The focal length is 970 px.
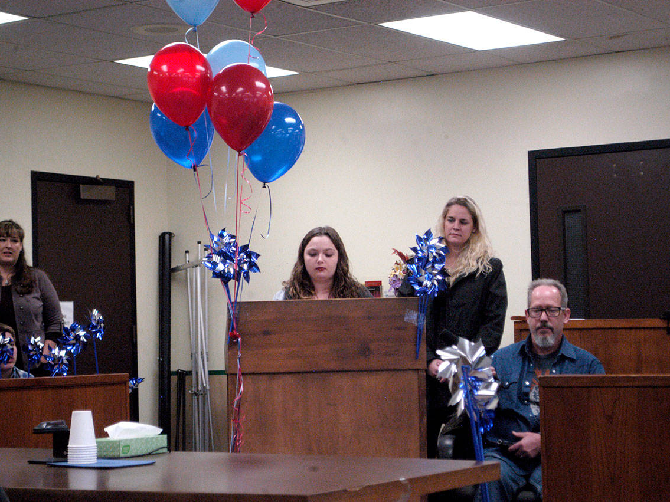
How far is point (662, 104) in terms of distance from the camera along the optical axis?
6.26m

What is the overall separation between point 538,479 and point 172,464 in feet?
5.93

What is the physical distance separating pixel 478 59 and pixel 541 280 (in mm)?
2909

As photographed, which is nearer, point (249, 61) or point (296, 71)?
point (249, 61)

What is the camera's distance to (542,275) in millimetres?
6678

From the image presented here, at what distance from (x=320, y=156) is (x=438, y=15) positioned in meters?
2.18

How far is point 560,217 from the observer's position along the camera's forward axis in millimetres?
6623

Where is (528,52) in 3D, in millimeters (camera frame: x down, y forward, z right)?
(-1312, 6411, 1277)

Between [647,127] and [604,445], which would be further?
[647,127]

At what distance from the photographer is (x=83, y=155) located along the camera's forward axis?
293 inches

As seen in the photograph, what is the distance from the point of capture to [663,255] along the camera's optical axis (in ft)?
20.5

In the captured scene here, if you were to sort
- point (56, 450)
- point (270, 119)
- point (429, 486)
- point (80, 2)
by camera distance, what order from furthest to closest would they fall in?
point (80, 2) → point (270, 119) → point (56, 450) → point (429, 486)

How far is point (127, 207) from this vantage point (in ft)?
25.5

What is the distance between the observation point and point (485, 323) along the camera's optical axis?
13.2 feet

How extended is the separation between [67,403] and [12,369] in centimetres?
73

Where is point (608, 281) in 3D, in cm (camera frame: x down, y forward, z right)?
(20, 643, 182)

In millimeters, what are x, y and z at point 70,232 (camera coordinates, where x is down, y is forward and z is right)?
(-139, 7340, -2007)

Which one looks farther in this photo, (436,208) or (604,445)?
(436,208)

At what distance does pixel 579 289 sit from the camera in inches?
257

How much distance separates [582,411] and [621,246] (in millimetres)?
3754

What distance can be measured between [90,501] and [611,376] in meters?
1.65

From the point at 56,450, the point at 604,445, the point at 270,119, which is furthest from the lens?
the point at 270,119

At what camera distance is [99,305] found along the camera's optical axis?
7.52 meters
